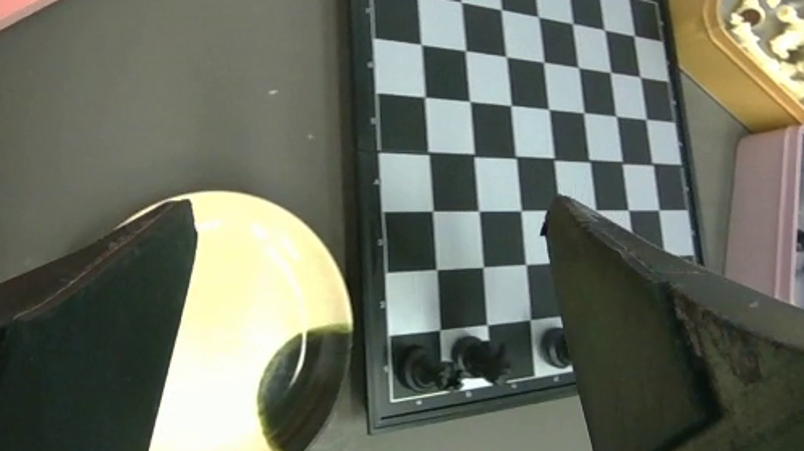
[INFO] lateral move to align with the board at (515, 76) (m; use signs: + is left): -0.10
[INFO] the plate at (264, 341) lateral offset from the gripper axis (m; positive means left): 0.06
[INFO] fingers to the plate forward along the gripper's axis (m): 0.05
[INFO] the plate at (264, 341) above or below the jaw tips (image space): below
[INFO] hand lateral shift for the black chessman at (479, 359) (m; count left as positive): -0.07
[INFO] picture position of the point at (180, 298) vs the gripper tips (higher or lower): lower
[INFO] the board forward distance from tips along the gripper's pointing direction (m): 0.24
